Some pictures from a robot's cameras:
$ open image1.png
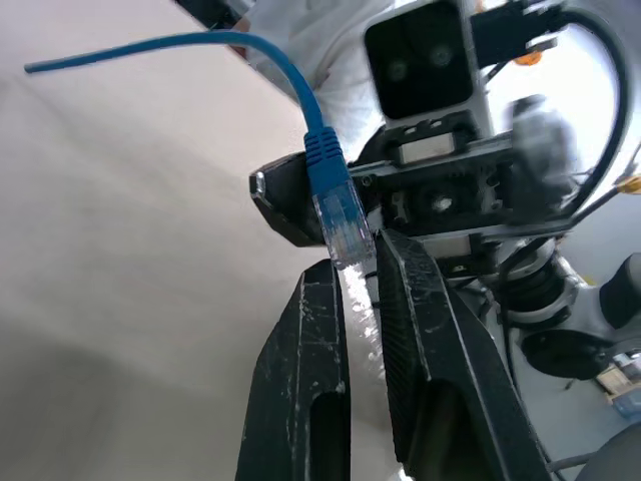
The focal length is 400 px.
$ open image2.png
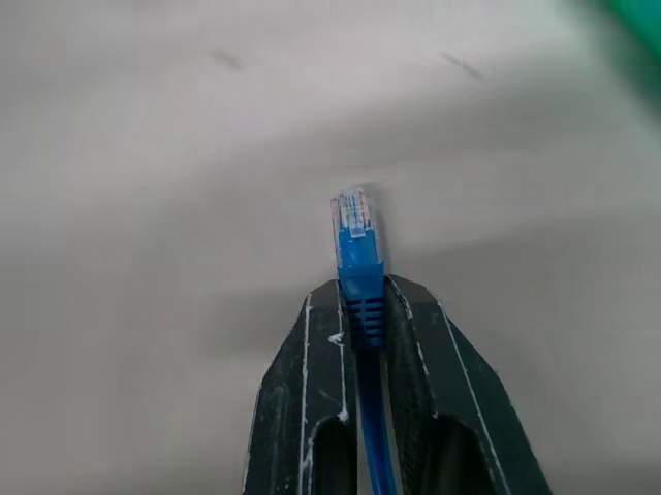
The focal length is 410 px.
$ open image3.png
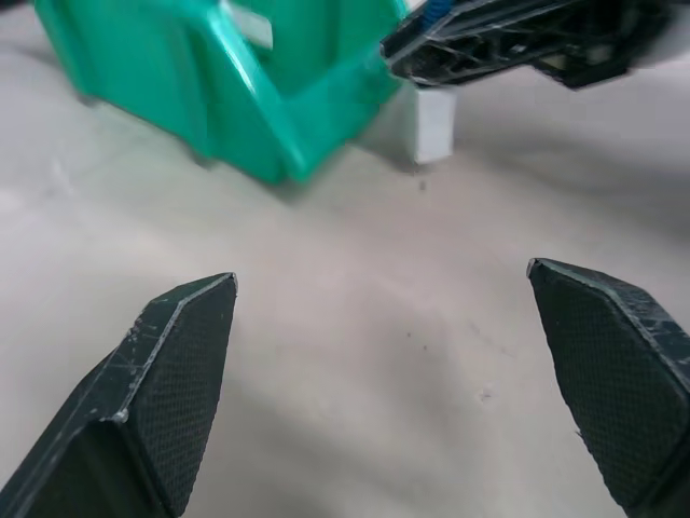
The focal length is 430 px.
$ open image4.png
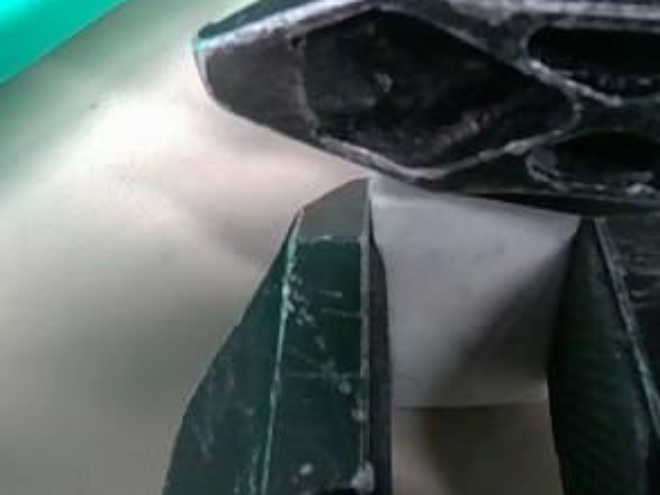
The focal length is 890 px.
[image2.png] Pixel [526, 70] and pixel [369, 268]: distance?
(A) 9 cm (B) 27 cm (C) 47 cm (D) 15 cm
A
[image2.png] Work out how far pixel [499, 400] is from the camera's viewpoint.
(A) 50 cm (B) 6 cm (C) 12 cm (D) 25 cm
B
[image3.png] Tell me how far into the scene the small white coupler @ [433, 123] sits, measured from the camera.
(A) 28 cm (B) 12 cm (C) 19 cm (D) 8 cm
C
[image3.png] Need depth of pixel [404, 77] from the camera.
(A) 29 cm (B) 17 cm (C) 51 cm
B
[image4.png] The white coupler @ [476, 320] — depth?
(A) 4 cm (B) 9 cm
B
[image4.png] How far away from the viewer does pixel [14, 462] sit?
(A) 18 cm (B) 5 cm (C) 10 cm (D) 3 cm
C
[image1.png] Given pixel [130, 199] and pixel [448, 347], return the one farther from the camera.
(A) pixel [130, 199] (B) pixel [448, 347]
A
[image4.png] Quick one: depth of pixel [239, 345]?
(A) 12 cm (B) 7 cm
B
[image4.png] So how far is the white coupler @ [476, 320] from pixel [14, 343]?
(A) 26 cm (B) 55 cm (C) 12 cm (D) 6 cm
D
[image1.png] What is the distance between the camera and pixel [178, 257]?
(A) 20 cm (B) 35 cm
A
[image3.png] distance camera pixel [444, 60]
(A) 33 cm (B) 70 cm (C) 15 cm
C
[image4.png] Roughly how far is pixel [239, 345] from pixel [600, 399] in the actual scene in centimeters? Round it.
3 cm.
